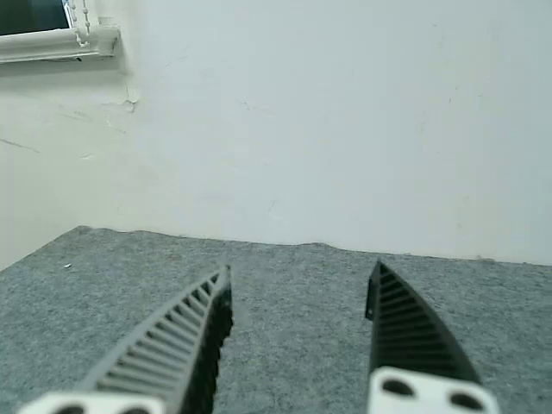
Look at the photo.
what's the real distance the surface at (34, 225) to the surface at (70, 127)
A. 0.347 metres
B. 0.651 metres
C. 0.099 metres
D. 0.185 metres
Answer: D
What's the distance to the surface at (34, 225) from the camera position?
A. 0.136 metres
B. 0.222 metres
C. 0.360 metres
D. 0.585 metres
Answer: D
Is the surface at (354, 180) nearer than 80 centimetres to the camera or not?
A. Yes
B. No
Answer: A
